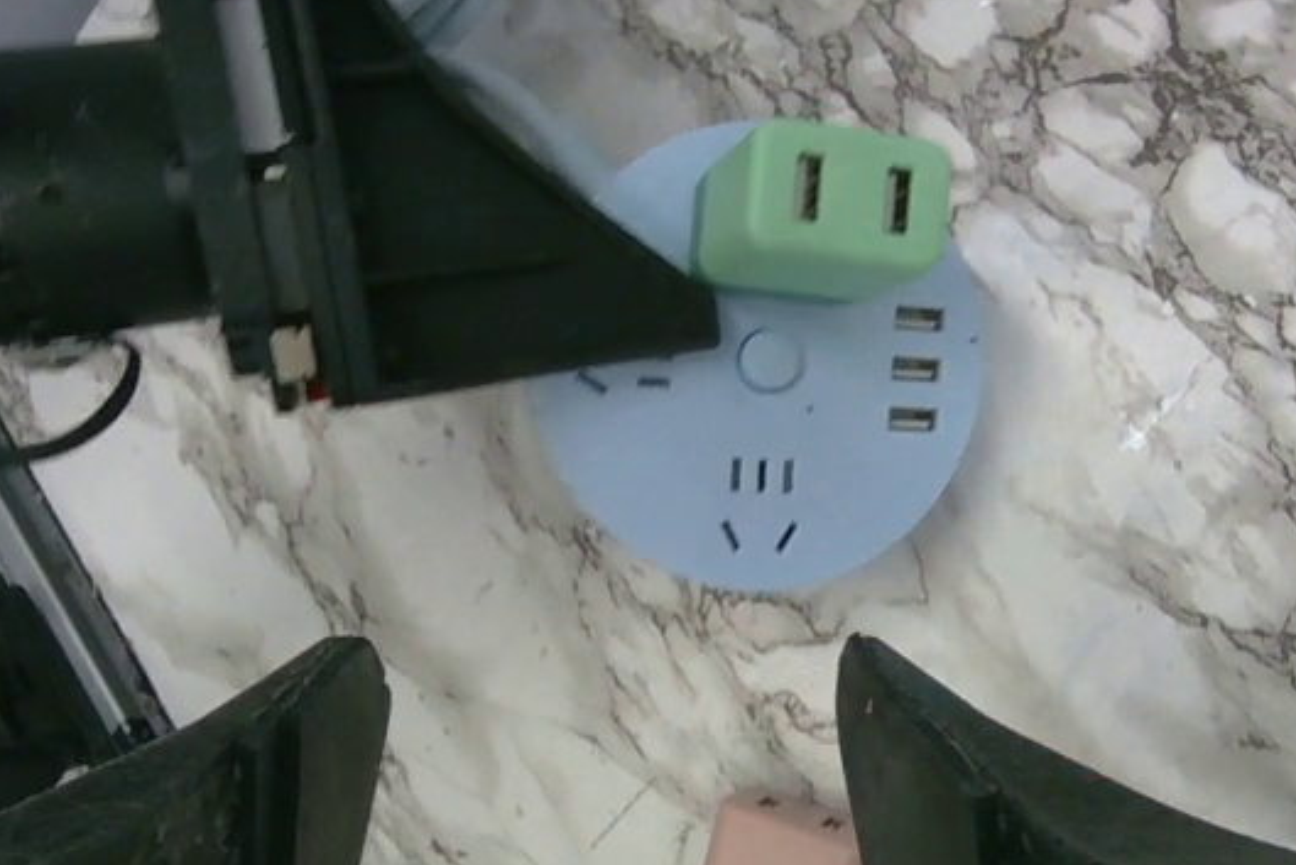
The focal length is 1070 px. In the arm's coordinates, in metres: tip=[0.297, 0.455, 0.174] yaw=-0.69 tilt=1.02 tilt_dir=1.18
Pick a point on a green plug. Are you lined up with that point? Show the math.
Green plug: pixel (829, 211)
Where the gripper would land, going straight down: (875, 635)
Gap right in the image ~ 0.018 m (as if seen from straight overhead; perspective puts the point's pixel left of the landing spot)
Gap up in the image ~ 0.081 m
Image right, in the arm's axes = (cos(yaw), sin(yaw)) = (cos(-0.69), sin(-0.69)) = (0.771, -0.637)
Image up, in the arm's axes = (-sin(yaw), cos(yaw)) = (0.637, 0.771)
Move = gap right * image right + gap up * image up = 0.018 * (0.771, -0.637) + 0.081 * (0.637, 0.771) = (0.065, 0.051) m
Goal = tip + move = (0.297, 0.455) + (0.065, 0.051) = (0.362, 0.506) m
Length of the move = sqrt(0.065**2 + 0.051**2) = 0.083 m
Lined up (within 0.02 m)? 0.083 >= 0.02, so no
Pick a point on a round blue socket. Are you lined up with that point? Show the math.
Round blue socket: pixel (755, 457)
Where the gripper would land, going straight down: (875, 635)
Gap right in the image ~ -0.014 m
Gap up in the image ~ 0.043 m
Image right, in the arm's axes = (cos(yaw), sin(yaw)) = (cos(-0.69), sin(-0.69)) = (0.771, -0.637)
Image up, in the arm's axes = (-sin(yaw), cos(yaw)) = (0.637, 0.771)
Move = gap right * image right + gap up * image up = -0.014 * (0.771, -0.637) + 0.043 * (0.637, 0.771) = (0.017, 0.042) m
Goal = tip + move = (0.297, 0.455) + (0.017, 0.042) = (0.314, 0.497) m
Length of the move = sqrt(0.017**2 + 0.042**2) = 0.045 m
Lined up (within 0.02 m)? 0.045 >= 0.02, so no
